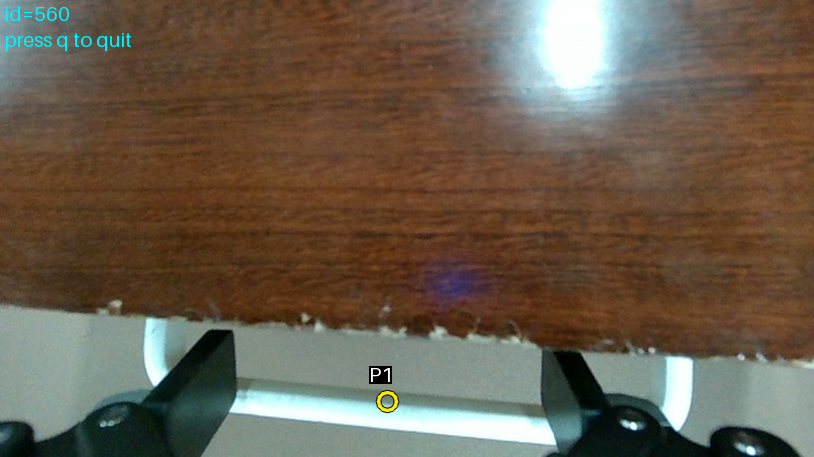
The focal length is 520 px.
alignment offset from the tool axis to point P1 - 1 mm to the left; 23 mm down
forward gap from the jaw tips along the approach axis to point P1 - 16 mm
